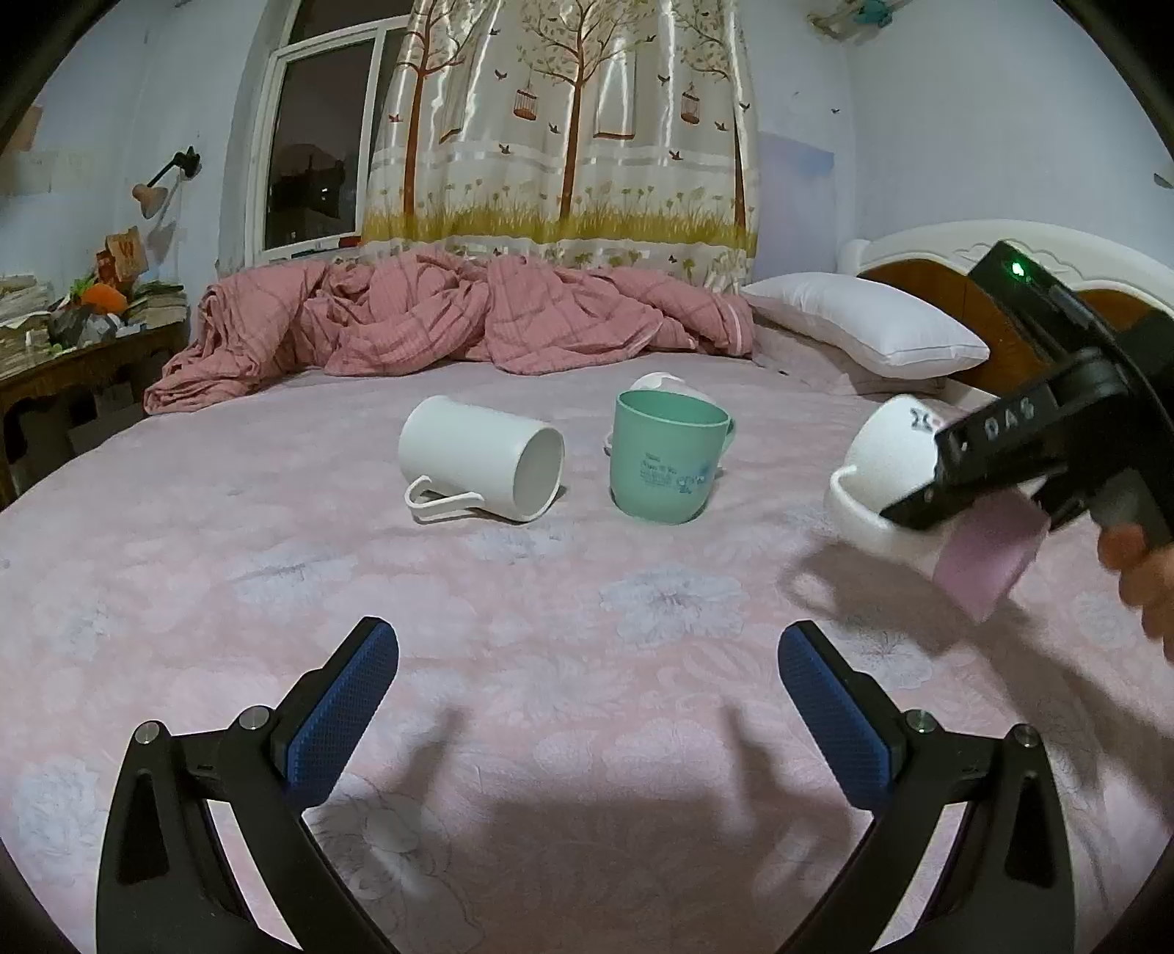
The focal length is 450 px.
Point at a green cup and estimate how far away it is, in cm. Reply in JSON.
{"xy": [665, 459], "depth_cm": 32.3}
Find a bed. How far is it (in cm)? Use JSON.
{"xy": [514, 610], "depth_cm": 23.4}
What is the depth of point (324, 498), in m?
0.343
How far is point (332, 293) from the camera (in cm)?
91.0
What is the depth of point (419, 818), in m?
0.113
